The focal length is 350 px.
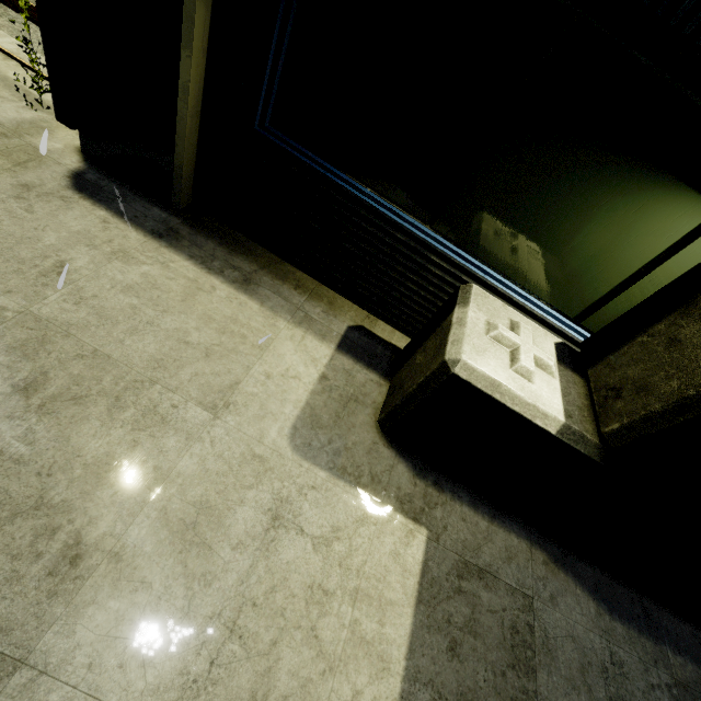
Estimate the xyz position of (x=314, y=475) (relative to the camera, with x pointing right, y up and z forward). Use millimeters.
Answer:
(-232, -817, 2283)

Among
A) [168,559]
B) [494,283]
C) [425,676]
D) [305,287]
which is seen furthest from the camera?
[305,287]

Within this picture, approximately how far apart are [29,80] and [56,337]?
10.3ft

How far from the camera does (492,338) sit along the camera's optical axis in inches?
89.9

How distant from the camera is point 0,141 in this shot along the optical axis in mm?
2805

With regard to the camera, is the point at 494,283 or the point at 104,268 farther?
the point at 494,283

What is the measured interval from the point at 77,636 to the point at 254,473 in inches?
38.5

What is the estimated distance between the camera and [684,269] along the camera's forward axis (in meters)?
2.49

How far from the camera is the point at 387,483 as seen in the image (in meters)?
2.47

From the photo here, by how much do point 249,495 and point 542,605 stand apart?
2162 millimetres

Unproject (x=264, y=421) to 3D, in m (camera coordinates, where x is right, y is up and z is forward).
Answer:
(-0.58, -0.48, 2.36)

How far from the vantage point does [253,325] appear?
2.79m

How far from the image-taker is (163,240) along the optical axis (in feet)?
9.57

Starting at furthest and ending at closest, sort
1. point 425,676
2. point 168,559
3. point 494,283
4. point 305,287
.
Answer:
1. point 305,287
2. point 494,283
3. point 425,676
4. point 168,559

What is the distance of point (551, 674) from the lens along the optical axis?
218 centimetres

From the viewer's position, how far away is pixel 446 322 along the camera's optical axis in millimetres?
2453

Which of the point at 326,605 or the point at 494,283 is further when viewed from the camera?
the point at 494,283

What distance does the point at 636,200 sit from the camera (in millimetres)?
2324

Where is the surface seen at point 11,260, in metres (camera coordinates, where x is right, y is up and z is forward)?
(-2.20, 0.59, 2.28)

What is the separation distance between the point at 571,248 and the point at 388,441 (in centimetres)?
201

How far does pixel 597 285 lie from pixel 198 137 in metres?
3.42

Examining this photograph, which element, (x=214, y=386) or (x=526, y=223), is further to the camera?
(x=526, y=223)

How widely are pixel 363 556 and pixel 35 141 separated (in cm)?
415
